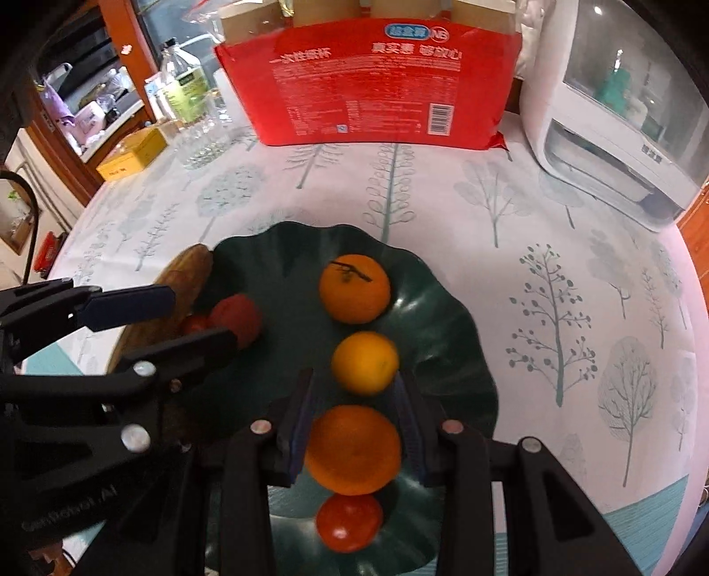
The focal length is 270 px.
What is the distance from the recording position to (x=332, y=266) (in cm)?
15.0

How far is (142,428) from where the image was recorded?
1.83 inches

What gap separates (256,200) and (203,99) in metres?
0.288

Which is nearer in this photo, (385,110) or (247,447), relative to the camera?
(247,447)

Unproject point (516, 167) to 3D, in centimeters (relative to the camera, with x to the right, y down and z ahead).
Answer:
(17.4, -14.9, 22.9)

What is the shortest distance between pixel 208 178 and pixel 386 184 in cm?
21.4

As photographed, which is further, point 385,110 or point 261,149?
point 261,149

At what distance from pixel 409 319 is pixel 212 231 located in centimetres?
19.7

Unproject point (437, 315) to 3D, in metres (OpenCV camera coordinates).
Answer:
(0.046, 0.006, 0.147)

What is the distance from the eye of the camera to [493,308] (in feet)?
0.554

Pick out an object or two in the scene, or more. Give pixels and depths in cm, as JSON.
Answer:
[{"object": "big orange", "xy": [353, 449], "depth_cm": 10.6}, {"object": "yellow orange", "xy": [365, 363], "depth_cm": 12.5}, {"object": "stemmed orange", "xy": [354, 288], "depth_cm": 14.3}, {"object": "tomato", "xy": [349, 522], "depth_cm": 9.8}]

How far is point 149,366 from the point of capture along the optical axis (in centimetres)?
6.5

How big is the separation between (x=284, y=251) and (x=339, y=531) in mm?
173

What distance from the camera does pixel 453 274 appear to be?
182 mm

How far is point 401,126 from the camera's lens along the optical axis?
230 millimetres

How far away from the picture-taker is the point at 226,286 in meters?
0.178

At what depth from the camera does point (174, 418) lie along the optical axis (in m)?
0.108

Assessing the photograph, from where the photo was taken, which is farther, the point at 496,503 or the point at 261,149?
the point at 261,149
